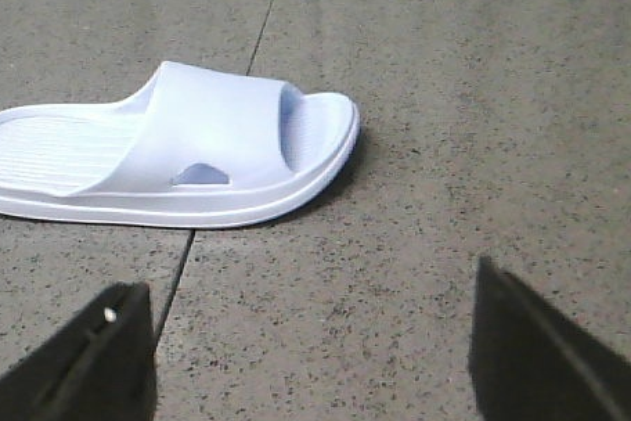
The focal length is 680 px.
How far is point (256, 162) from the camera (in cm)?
37.4
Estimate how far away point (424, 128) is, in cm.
44.4
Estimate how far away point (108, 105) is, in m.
0.42
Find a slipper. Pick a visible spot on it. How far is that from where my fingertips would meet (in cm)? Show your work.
Where the fingertips would meet: at (313, 329), depth ≈ 11.7 cm
Slipper: at (206, 150), depth ≈ 37.4 cm
Forward = object depth − fingertip depth = 37.4 − 11.7 = 25.7 cm
Right of the fingertips ≈ -5.2 cm
Down from the fingertips ≈ -2.7 cm
Total distance = √(forward² + right² + down²) = √(25.7² + (-5.2)² + (-2.7)²) = 26.4 cm
